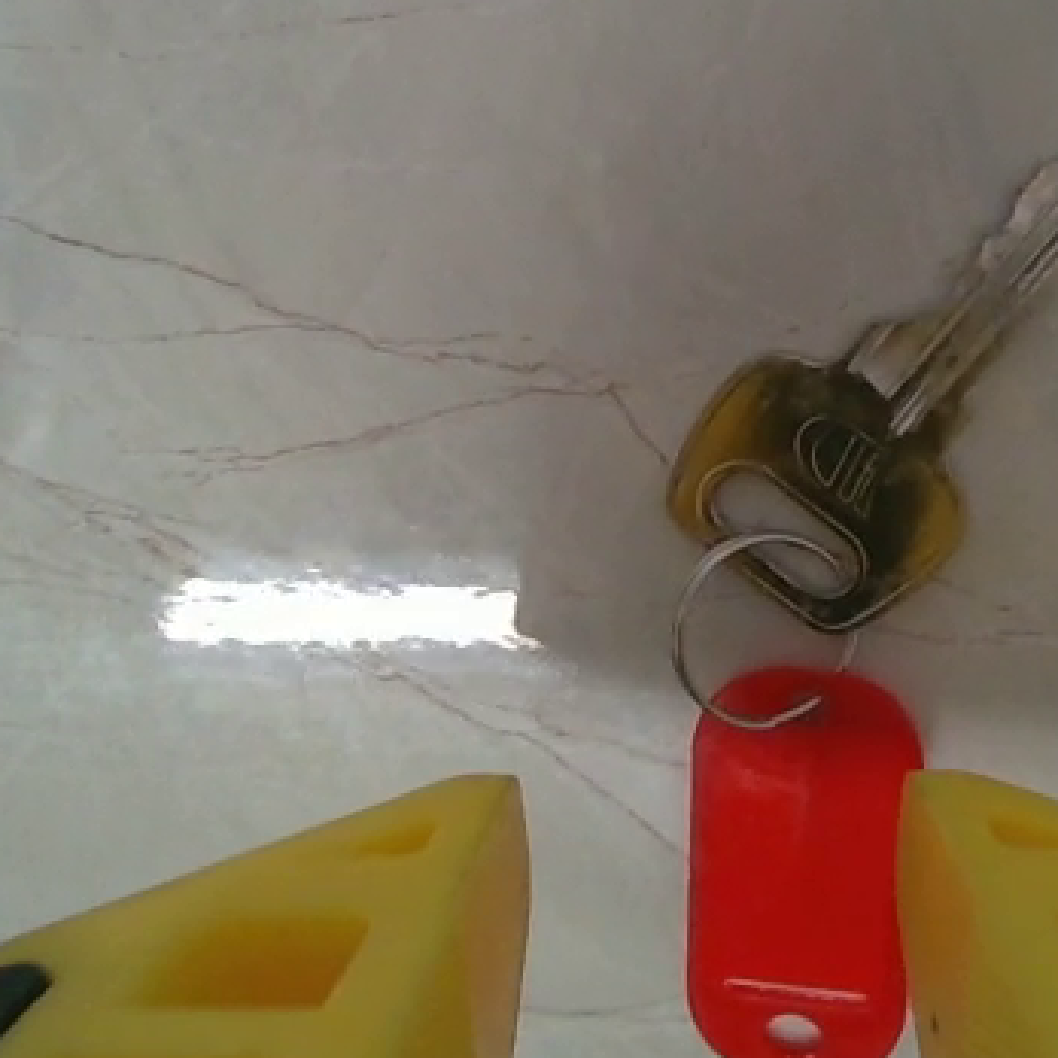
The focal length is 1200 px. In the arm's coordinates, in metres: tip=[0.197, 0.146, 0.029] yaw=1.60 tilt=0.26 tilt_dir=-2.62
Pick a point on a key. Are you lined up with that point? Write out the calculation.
Key: pixel (846, 439)
Spot straight below the gripper: (732, 708)
Error right in the image ≈ 0.011 m
Error up in the image ≈ 0.027 m
Image right, in the arm's axes = (cos(yaw), sin(yaw)) = (cos(1.60), sin(1.60)) = (-0.029, 1.000)
Image up, in the arm's axes = (-sin(yaw), cos(yaw)) = (-1.000, -0.029)
Move = error right · image right + error up · image up = 0.011 · (-0.029, 1.000) + 0.027 · (-1.000, -0.029) = (-0.027, 0.010) m
Goal = tip + move = (0.197, 0.146) + (-0.027, 0.010) = (0.170, 0.156) m
Distance to move = √((-0.027)² + 0.010²) = 0.029 m
Lined up (within 0.02 m)? 0.029 ≥ 0.02, so no
